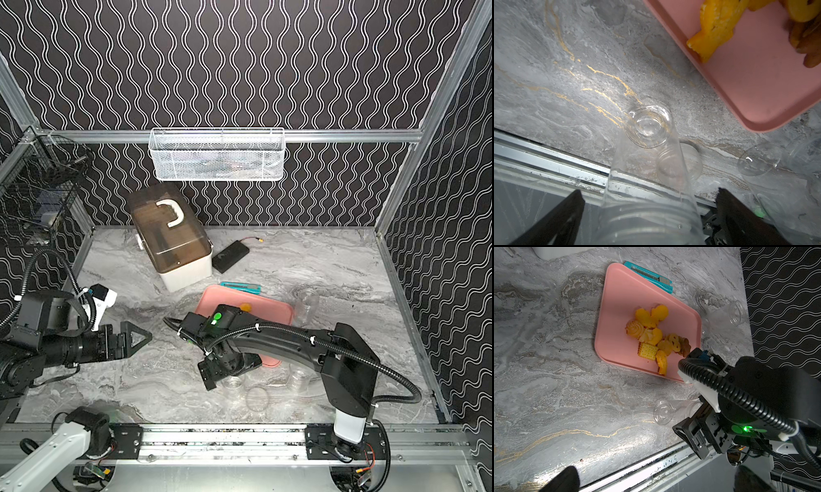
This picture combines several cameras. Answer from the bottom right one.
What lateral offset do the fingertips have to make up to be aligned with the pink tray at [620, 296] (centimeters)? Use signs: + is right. -8.6
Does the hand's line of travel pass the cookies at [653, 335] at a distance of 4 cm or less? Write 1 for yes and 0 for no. 1
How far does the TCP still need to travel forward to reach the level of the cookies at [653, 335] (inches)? 13.2
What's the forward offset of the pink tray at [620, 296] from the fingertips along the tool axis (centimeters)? 35.4
